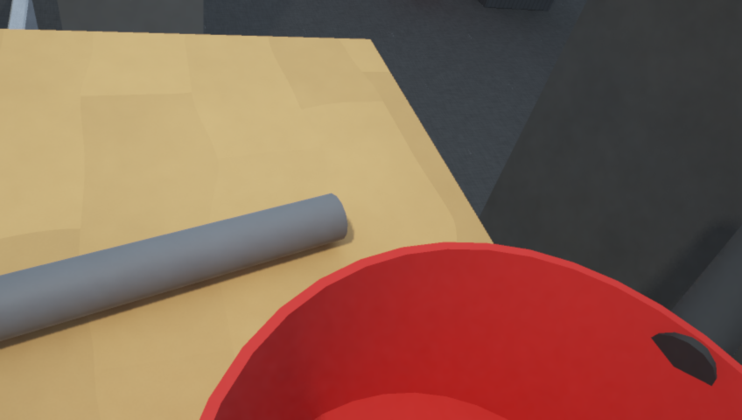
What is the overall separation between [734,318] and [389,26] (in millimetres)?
2186

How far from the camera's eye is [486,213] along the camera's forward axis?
704mm

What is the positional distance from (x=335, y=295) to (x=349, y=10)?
7.360ft

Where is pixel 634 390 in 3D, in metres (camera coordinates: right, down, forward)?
(0.091, 0.063, 0.195)

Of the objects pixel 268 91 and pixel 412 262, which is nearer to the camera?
pixel 412 262

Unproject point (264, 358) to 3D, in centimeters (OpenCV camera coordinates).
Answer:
(-2.8, 3.9, 14.7)

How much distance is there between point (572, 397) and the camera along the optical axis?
0.215 m

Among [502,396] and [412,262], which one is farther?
[502,396]

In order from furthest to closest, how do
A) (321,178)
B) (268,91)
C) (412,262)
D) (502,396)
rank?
(268,91) → (321,178) → (502,396) → (412,262)

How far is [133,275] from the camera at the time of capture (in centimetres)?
23.1

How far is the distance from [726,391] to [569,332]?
49 millimetres

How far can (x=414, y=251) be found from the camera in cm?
17.2

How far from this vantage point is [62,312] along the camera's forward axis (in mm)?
220

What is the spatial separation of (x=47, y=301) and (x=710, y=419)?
0.772ft

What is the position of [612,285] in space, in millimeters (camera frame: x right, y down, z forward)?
(77, 24, 180)

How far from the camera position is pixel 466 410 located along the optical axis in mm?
240

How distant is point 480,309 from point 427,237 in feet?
0.377

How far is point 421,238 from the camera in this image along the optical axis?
31.2 cm

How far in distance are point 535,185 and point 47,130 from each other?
1.529 ft

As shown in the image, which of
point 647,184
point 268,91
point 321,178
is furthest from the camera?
point 647,184

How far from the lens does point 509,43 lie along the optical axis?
235.4cm

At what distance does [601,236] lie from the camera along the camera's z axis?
1.733 feet

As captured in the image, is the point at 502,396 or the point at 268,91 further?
the point at 268,91
